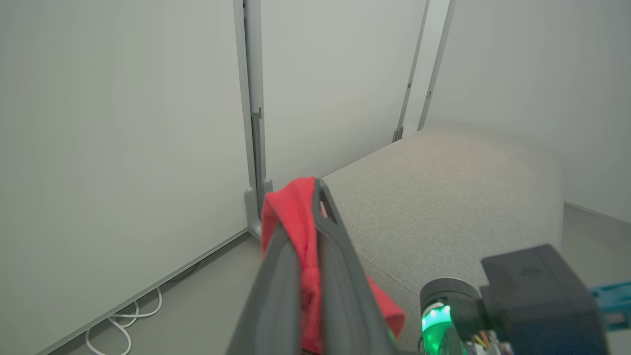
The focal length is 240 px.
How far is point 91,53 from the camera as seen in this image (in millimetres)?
400

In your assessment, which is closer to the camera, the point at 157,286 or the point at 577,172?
the point at 157,286

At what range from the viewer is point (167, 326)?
655mm

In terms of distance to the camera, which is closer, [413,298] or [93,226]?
[413,298]

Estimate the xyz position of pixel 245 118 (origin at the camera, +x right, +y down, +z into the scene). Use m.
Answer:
(-0.205, -0.176, 0.705)

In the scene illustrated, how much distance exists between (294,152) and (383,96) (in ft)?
2.09

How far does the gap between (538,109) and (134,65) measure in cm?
148.7

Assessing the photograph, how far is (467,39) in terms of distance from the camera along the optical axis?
1.11 metres

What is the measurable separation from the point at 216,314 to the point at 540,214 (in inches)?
35.23

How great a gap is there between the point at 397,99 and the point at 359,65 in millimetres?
488

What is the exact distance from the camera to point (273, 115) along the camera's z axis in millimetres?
777

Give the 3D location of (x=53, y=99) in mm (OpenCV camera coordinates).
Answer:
(-454, -134, 385)

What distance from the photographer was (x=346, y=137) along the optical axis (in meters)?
1.16

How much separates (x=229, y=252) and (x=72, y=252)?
0.46 m

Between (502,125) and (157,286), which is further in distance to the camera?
(502,125)

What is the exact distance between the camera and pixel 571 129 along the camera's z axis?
989 mm

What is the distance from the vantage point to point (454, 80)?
123.0 cm

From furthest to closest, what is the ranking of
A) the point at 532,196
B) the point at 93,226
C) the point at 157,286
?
1. the point at 157,286
2. the point at 532,196
3. the point at 93,226

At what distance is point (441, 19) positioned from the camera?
115.4 cm

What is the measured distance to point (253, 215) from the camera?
88.3 cm

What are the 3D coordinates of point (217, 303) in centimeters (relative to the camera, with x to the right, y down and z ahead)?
(-29.3, 37.8, 72.3)

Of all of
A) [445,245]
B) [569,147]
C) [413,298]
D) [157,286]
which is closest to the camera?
[413,298]

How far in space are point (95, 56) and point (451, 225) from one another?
2.500 ft
